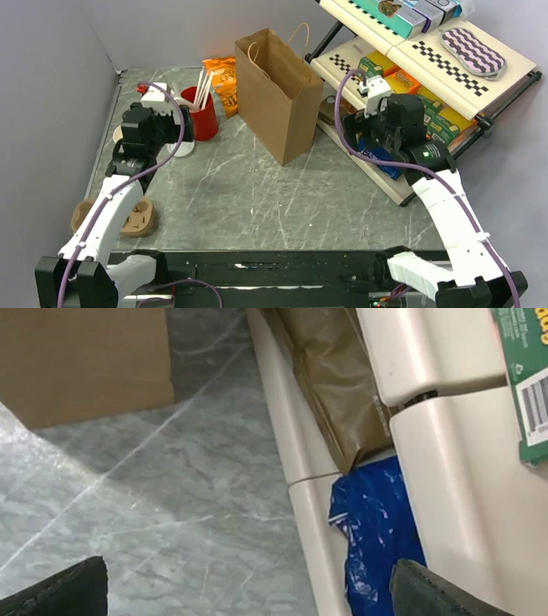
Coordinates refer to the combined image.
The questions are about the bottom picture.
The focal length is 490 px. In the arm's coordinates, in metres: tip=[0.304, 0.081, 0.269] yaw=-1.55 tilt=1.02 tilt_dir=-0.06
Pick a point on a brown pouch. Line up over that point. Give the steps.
Brown pouch: at (327, 347)
Where the gripper would land: (225, 574)
Error right in the image ≈ 0.074 m
Error up in the image ≈ 0.173 m
Image right, in the arm's axes = (cos(yaw), sin(yaw)) = (cos(-1.55), sin(-1.55)) = (0.021, -1.000)
Image up, in the arm's axes = (-sin(yaw), cos(yaw)) = (1.000, 0.021)
Move = error right × image right + error up × image up = 0.074 × (0.021, -1.000) + 0.173 × (1.000, 0.021) = (0.175, -0.070) m
Goal = tip + move = (0.304, 0.081) + (0.175, -0.070) = (0.479, 0.011) m
Length of the move = √(0.175² + (-0.070)²) = 0.188 m
Already lined up (within 0.02 m)? 0.188 ≥ 0.02, so no
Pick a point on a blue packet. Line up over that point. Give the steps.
Blue packet: at (370, 547)
Where the gripper would land: (225, 574)
Error right in the image ≈ 0.101 m
Error up in the image ≈ 0.019 m
Image right, in the arm's axes = (cos(yaw), sin(yaw)) = (cos(-1.55), sin(-1.55)) = (0.021, -1.000)
Image up, in the arm's axes = (-sin(yaw), cos(yaw)) = (1.000, 0.021)
Move = error right × image right + error up × image up = 0.101 × (0.021, -1.000) + 0.019 × (1.000, 0.021) = (0.021, -0.101) m
Goal = tip + move = (0.304, 0.081) + (0.021, -0.101) = (0.325, -0.020) m
Length of the move = √(0.021² + (-0.101)²) = 0.103 m
Already lined up (within 0.02 m)? 0.103 ≥ 0.02, so no
